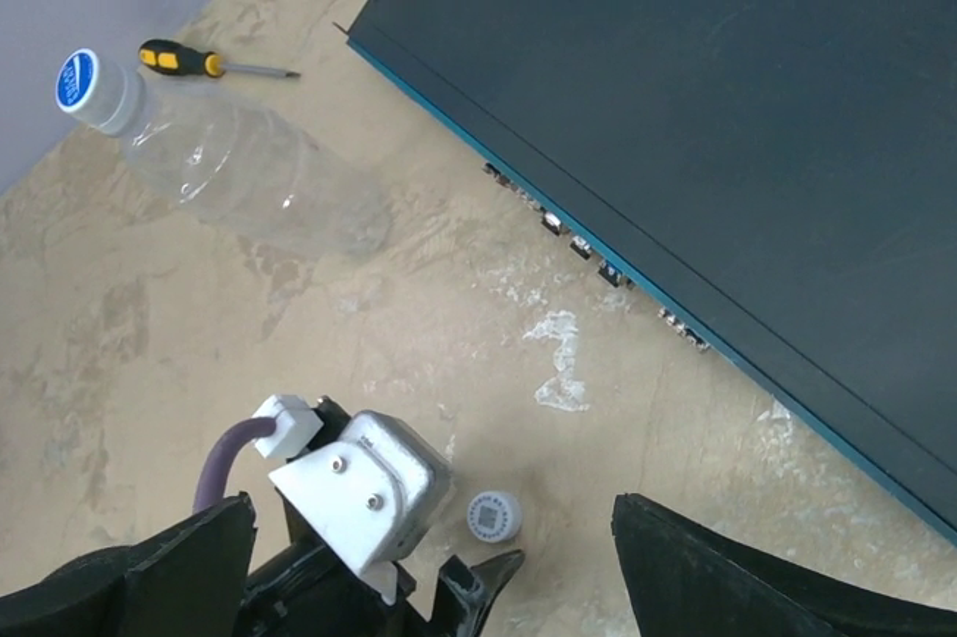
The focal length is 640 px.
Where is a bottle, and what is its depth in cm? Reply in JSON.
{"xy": [217, 153], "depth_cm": 31.8}
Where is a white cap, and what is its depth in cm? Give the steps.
Location: (100, 88)
Opposite edges: (84, 121), (114, 61)
Apparent size = √((114 - 84)² + (121 - 61)²) = 67 px
True size ≈ 2.9 cm
Depth = focal length × true size / apparent size = 640 × 2.9 / 67 = 27.7 cm
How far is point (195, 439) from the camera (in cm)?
52.9
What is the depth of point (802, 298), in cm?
26.7
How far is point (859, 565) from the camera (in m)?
0.282
